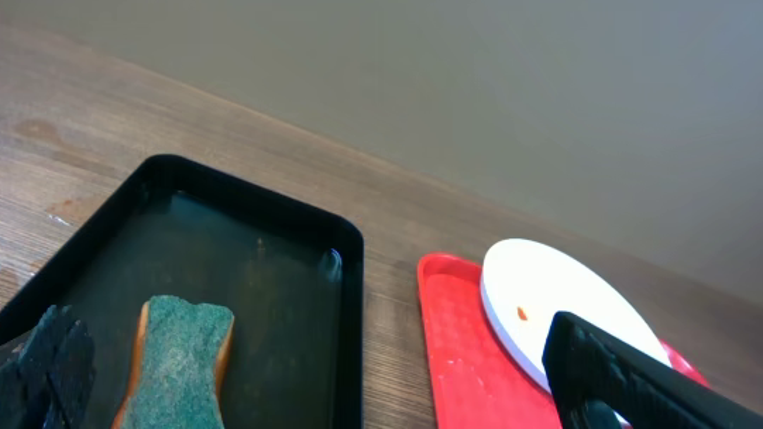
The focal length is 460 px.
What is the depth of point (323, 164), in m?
0.55
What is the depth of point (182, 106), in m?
0.55
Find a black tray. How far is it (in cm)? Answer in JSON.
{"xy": [196, 237], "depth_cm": 35.7}
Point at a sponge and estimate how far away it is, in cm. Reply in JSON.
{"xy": [184, 336], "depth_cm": 25.0}
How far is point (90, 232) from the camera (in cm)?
28.8
